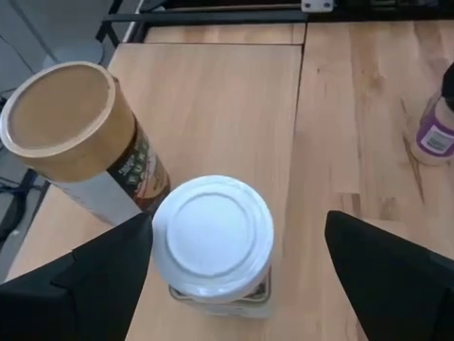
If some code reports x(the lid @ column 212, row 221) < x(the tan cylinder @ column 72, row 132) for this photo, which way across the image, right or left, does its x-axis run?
left
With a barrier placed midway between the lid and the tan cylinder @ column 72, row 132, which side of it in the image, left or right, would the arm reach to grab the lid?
right
